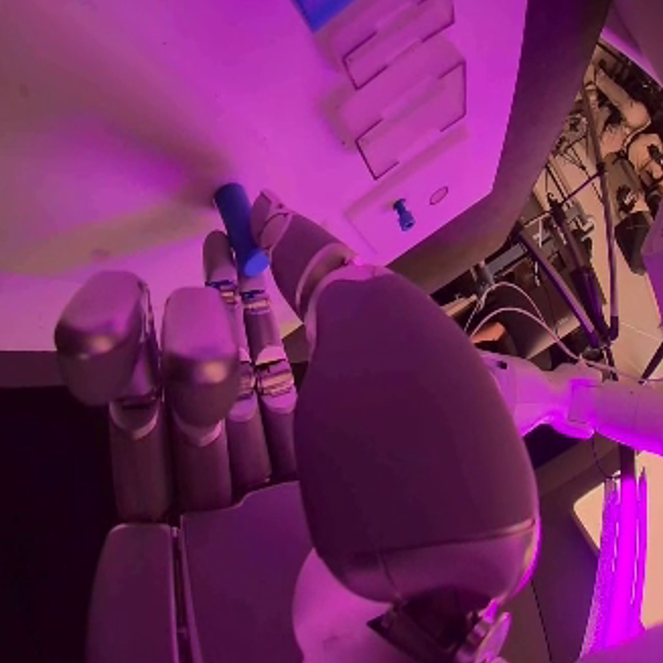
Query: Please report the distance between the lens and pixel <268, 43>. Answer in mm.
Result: Seen from the camera, pixel <268, 43> lies at a depth of 82 millimeters.
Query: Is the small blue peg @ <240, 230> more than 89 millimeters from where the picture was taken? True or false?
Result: True.
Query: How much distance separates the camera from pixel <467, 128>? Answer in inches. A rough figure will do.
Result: Along the camera's viewing axis, pixel <467, 128> is 7 inches out.
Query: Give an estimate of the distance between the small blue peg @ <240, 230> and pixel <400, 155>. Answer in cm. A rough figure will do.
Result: The small blue peg @ <240, 230> and pixel <400, 155> are 10 centimeters apart.
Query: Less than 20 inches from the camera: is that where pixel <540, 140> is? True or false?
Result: True.
